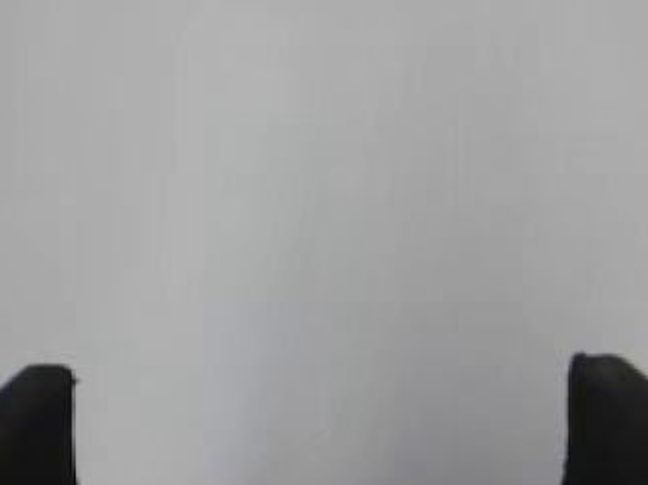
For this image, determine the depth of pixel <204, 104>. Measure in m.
Roughly 0.388 m from the viewpoint.

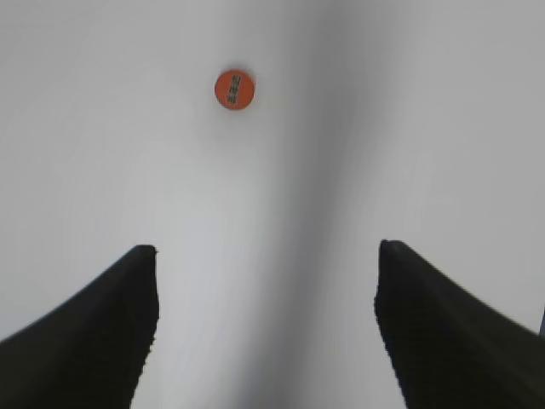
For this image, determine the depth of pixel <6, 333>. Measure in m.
Roughly 0.336 m from the viewpoint.

